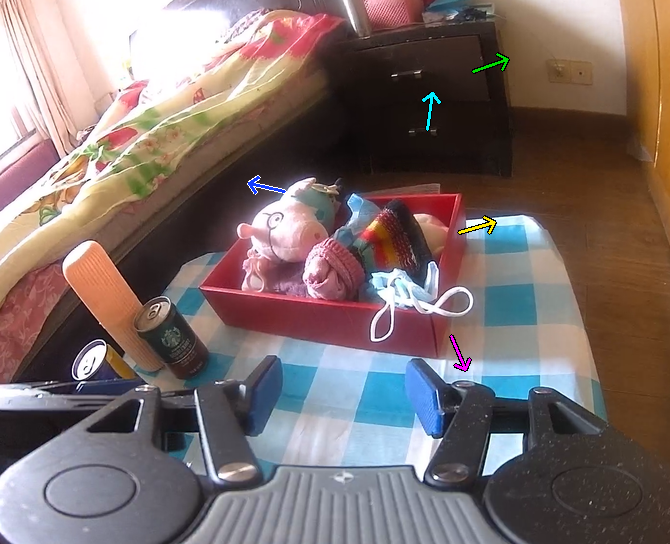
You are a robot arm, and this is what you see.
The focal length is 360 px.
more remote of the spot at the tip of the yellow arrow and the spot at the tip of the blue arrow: the spot at the tip of the blue arrow
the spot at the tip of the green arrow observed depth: 41.2 inches
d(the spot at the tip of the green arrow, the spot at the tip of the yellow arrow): 39.9 inches
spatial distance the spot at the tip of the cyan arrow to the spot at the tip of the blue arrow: 22.8 inches
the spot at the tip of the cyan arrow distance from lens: 36.8 inches
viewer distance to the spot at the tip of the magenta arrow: 12.2 inches
